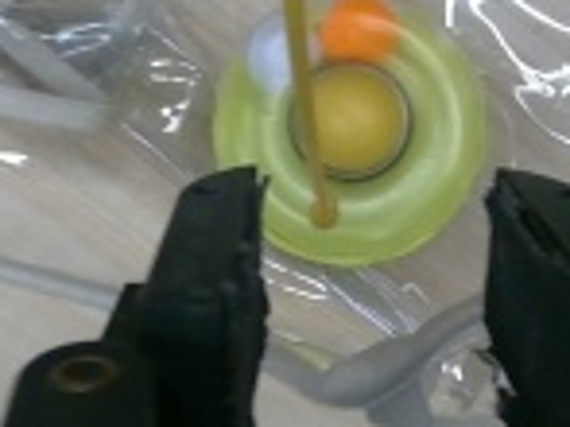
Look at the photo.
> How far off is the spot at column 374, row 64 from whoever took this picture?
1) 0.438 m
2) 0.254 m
2
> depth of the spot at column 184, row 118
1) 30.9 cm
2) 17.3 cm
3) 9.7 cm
1
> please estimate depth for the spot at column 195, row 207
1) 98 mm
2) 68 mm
1
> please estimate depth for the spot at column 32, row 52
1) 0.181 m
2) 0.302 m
2
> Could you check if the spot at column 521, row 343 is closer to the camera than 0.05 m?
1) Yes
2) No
2
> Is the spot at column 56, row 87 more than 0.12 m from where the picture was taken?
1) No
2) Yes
2
